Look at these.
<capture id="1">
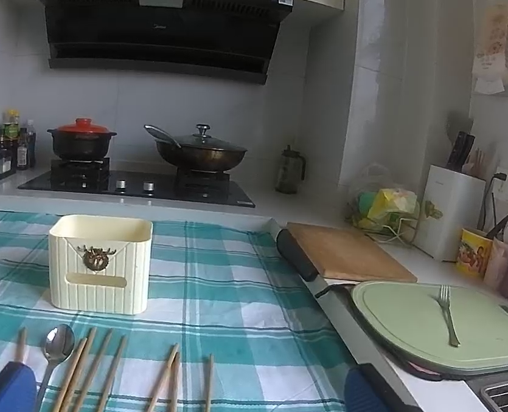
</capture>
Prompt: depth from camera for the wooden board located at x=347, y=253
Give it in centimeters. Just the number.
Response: 79.7

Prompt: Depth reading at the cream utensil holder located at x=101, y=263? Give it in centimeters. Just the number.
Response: 51.7

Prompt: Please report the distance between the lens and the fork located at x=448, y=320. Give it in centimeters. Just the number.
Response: 54.3

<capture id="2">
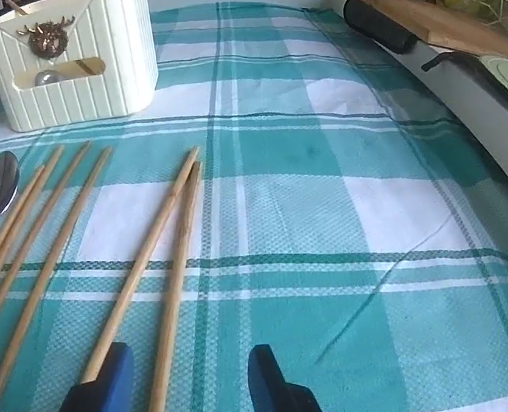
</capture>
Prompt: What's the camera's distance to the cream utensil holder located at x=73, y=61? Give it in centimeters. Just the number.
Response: 30.0

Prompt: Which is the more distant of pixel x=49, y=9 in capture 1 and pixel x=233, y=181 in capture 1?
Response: pixel x=233, y=181 in capture 1

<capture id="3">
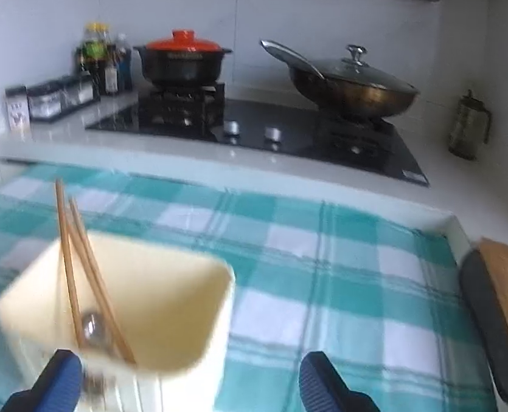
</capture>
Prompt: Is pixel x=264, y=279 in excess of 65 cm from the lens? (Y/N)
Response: N

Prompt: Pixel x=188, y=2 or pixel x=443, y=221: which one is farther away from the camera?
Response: pixel x=188, y=2

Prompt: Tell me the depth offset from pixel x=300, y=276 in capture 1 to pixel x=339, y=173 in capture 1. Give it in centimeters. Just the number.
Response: 37.2

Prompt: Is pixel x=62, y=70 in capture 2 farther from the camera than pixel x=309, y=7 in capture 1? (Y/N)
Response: N

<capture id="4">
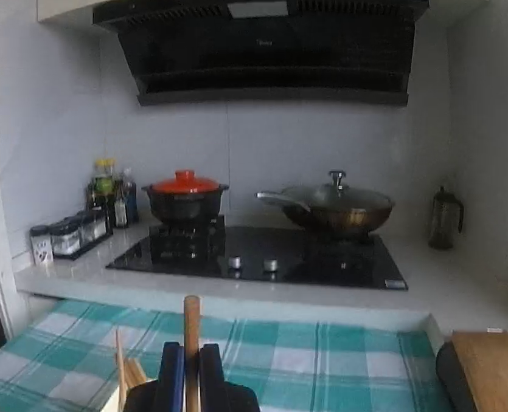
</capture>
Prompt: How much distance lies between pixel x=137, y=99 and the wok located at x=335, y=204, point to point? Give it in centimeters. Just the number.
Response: 75.7

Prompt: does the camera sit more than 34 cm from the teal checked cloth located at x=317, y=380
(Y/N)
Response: Y

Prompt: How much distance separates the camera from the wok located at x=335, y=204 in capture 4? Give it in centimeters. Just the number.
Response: 89.5

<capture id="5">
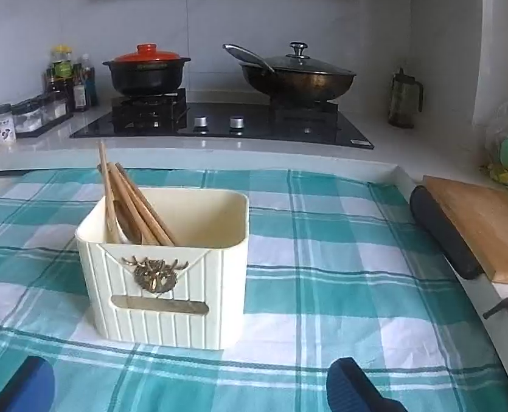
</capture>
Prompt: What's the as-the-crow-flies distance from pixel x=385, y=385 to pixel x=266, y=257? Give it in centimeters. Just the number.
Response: 25.0

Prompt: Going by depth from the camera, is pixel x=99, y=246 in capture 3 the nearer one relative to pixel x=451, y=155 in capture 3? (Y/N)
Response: Y

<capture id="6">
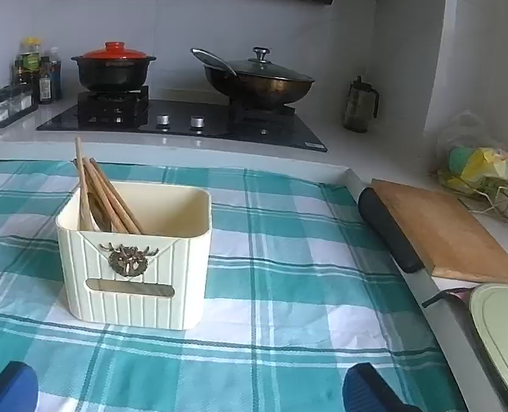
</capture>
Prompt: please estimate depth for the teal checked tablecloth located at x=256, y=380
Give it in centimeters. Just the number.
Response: 35.8

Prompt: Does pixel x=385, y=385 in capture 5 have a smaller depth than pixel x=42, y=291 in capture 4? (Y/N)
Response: Y

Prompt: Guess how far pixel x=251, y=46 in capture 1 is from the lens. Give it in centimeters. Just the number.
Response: 136.0

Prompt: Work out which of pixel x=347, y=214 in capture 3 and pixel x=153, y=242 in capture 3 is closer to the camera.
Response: pixel x=153, y=242 in capture 3

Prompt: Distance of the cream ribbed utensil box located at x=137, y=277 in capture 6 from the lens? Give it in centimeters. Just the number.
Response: 36.4

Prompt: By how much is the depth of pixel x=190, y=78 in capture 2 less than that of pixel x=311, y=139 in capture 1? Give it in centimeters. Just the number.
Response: 104.5

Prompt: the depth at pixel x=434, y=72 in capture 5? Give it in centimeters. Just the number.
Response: 101.1

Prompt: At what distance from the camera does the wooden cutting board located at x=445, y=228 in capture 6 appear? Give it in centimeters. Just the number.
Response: 59.3

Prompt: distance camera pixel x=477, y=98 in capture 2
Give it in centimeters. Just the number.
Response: 29.7

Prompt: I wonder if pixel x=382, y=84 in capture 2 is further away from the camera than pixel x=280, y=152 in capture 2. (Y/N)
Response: Y

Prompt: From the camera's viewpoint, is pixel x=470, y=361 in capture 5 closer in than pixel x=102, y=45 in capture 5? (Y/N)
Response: Y

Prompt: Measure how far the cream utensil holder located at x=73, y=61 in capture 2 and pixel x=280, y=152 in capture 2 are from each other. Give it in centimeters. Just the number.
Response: 20.5

